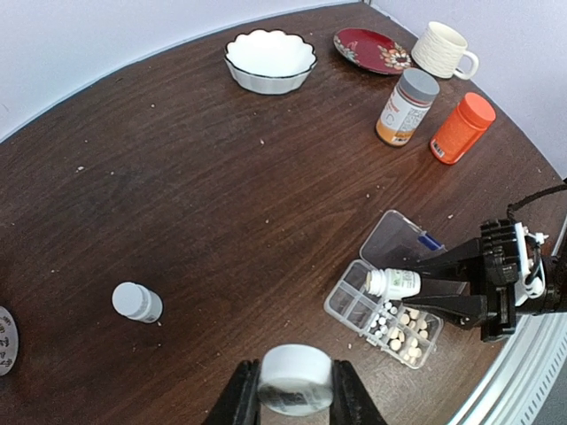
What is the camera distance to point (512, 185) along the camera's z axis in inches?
16.47

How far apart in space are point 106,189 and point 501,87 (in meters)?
0.80

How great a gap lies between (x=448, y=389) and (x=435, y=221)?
21.2cm

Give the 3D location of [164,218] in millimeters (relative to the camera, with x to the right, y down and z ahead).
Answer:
(-144, -3, 317)

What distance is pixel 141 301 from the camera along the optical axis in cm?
22.3

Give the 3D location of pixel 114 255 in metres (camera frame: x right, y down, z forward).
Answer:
(-0.197, 0.038, 0.291)

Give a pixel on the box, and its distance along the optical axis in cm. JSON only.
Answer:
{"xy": [347, 305], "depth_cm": 29.5}

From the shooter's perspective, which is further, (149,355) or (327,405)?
(149,355)

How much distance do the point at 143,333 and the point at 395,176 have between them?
358 millimetres

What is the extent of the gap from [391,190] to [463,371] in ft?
0.81

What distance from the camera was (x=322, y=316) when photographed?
29.5cm

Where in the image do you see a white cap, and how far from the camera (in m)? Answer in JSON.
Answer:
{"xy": [296, 377], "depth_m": 0.077}

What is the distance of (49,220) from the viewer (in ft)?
0.96

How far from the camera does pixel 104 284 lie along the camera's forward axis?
0.904 feet

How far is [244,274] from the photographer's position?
303 millimetres

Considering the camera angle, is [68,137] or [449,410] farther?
[68,137]

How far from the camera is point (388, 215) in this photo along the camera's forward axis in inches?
13.02

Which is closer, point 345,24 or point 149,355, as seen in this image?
point 149,355

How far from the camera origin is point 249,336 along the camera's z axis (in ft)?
0.91
